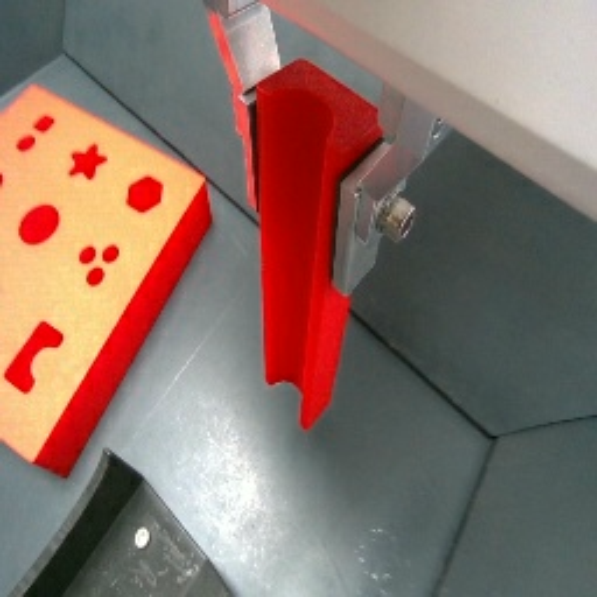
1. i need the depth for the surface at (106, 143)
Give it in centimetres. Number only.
37.1
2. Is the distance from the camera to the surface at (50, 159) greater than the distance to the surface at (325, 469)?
yes
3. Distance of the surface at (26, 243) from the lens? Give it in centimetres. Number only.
32.1
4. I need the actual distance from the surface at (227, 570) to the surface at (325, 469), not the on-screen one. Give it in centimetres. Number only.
9.6
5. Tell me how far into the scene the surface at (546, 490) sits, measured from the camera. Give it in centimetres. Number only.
26.8
